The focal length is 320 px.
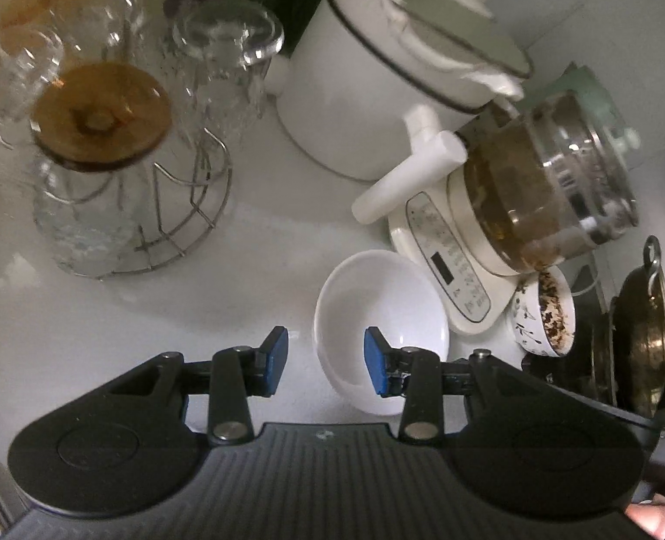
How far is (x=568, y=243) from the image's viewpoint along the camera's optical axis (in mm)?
242

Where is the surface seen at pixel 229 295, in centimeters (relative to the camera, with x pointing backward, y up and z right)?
(-22.4, -1.8, -7.3)

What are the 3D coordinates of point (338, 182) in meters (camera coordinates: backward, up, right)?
(-0.297, 0.081, 0.006)

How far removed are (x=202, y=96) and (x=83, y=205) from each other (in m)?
0.08

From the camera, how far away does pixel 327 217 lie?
281mm

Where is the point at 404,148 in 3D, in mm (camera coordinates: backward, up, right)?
(-241, 95, 56)

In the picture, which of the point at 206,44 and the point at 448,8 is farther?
the point at 448,8

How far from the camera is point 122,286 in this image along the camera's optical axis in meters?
0.19

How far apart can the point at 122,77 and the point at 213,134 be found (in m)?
0.08

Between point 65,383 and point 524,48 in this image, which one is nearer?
point 65,383

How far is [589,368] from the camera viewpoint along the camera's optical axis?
419 mm

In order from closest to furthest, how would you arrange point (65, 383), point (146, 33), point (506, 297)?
point (146, 33) → point (65, 383) → point (506, 297)

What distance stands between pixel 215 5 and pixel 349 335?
9.87 inches

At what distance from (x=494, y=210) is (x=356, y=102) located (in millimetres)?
157

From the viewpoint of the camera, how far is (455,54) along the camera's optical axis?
15.9 cm

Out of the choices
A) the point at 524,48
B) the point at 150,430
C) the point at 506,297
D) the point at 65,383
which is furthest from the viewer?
the point at 524,48

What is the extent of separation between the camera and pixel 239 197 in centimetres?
24.7

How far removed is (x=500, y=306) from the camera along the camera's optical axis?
31.6cm

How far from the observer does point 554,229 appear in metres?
0.24

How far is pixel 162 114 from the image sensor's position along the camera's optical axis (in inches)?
4.04

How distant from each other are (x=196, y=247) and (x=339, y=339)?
130 mm

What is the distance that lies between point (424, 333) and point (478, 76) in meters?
0.20

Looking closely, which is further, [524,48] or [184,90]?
[524,48]
